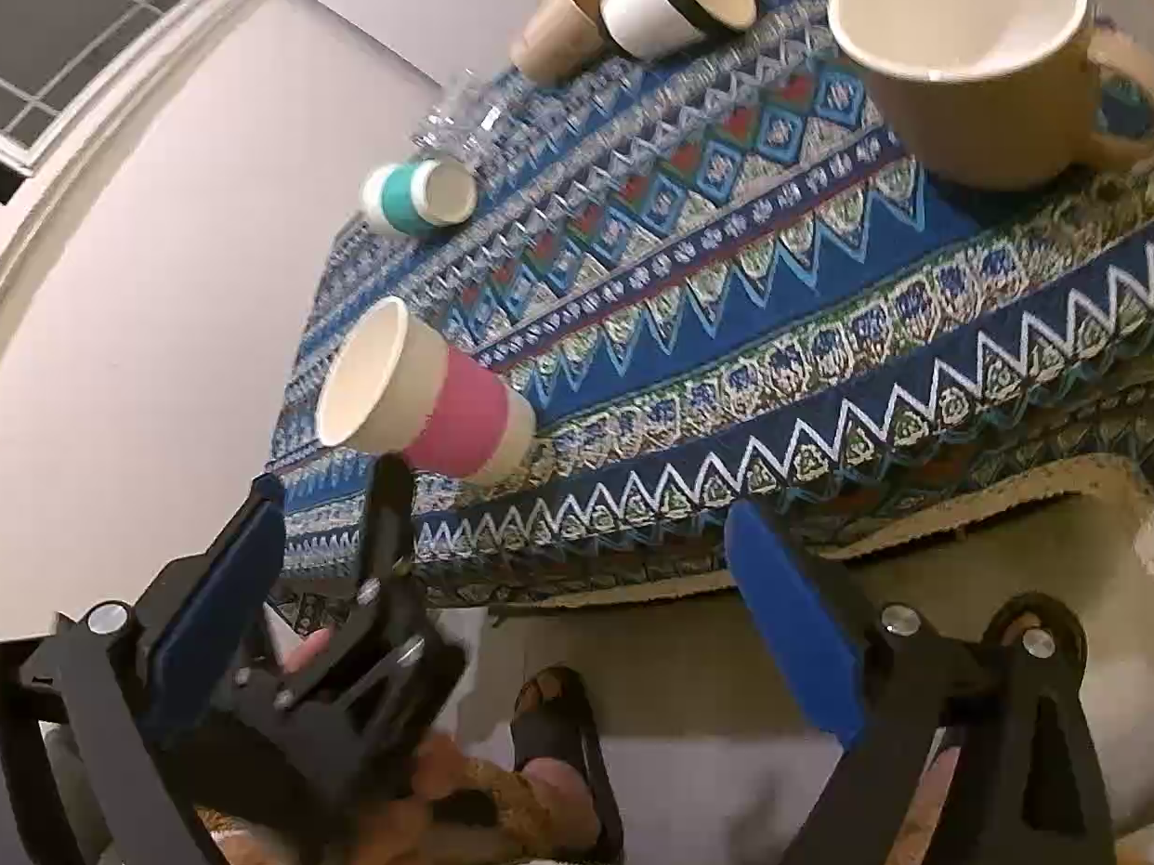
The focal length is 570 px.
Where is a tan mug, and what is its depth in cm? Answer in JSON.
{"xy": [959, 93], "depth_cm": 10.6}
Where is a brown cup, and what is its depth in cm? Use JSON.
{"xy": [561, 38], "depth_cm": 40.3}
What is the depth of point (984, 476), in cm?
15.1
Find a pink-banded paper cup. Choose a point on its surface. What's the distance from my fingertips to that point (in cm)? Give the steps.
Where the fingertips would meet: pixel (505, 505), depth ≈ 12.9 cm
Pink-banded paper cup: pixel (401, 390), depth ≈ 23.8 cm
Ahead = object depth − fingertip depth = 23.8 − 12.9 = 10.9 cm
Right of the fingertips ≈ -4.3 cm
Down from the fingertips ≈ -1.9 cm
Distance = √(ahead² + right² + down²) = √(10.9² + (-4.3)² + (-1.9)²) = 11.9 cm
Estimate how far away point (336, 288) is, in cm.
69.8
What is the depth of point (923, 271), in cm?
15.8
